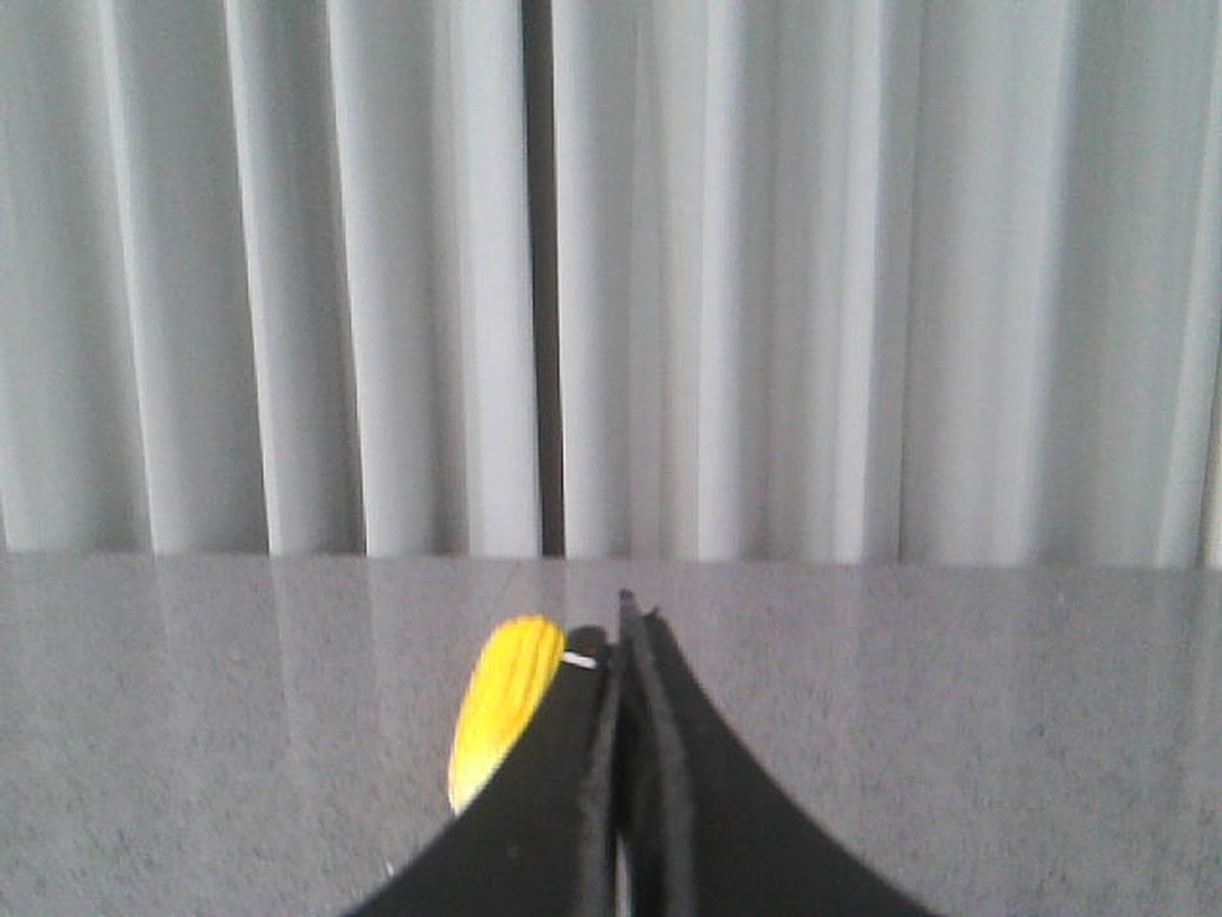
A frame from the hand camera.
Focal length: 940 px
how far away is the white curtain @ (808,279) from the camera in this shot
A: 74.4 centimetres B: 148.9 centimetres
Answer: A
